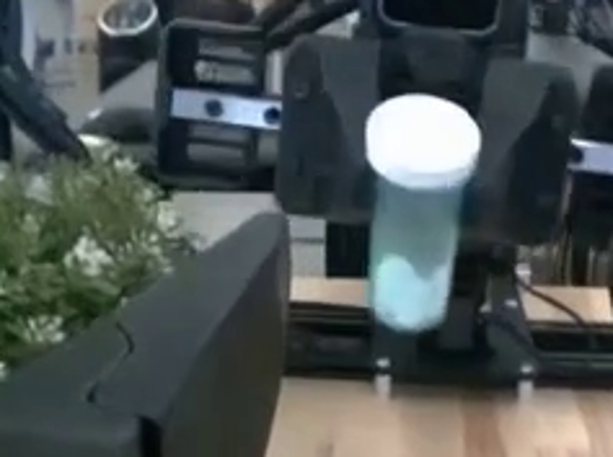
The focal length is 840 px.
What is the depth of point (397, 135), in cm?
19.4
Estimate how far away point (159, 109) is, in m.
0.284
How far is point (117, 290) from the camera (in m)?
0.434
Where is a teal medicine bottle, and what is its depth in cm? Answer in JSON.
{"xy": [420, 127], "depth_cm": 19.6}
